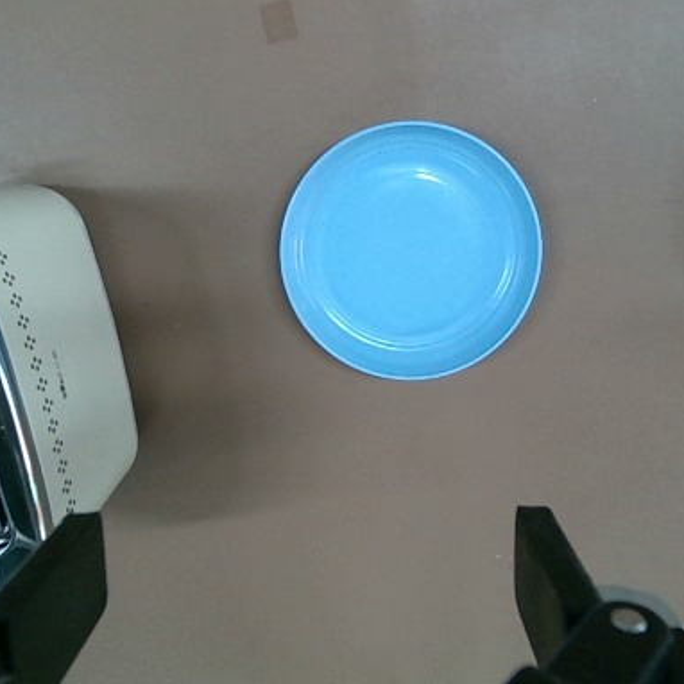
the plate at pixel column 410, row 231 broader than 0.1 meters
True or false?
True.
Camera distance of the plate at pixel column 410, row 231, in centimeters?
54.1
